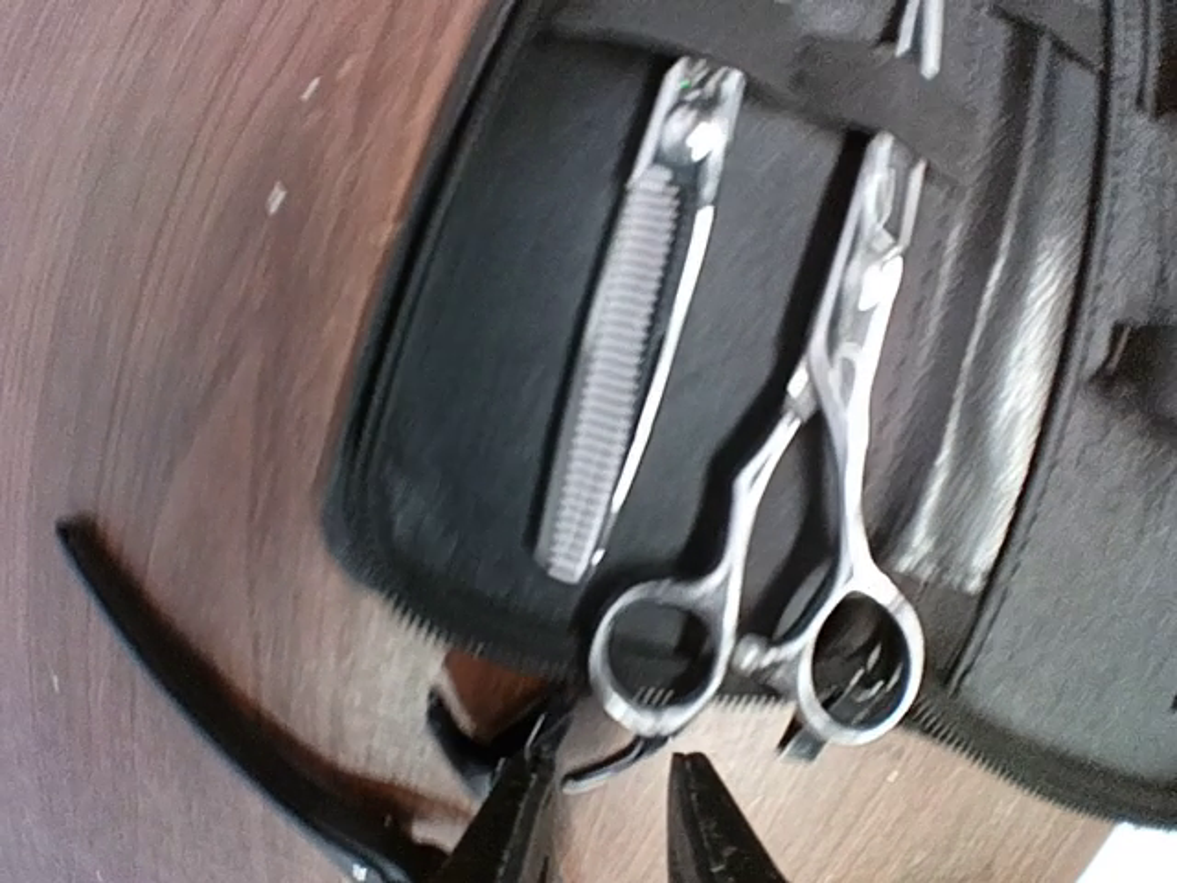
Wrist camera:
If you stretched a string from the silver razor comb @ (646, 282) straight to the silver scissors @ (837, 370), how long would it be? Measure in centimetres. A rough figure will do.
Approximately 3 centimetres.
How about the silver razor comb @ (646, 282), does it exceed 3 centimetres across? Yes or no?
No
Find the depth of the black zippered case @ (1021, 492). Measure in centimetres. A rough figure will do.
Approximately 10 centimetres.
